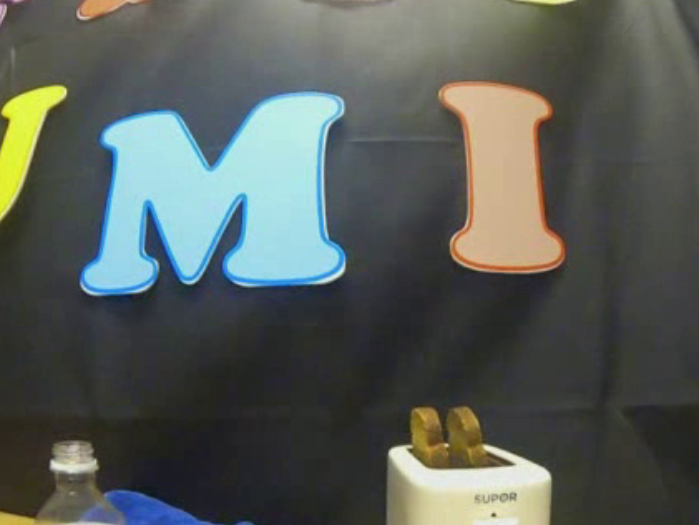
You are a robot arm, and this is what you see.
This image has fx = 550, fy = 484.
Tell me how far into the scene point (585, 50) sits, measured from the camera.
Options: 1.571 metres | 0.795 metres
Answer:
0.795 metres
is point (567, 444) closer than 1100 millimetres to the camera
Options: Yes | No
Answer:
Yes
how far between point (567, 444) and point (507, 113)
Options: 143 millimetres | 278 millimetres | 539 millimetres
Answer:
539 millimetres
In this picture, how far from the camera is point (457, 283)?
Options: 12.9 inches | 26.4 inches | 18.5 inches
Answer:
26.4 inches
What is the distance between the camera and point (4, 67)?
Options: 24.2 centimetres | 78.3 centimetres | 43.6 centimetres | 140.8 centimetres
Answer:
78.3 centimetres
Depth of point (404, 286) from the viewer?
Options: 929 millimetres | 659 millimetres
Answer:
659 millimetres
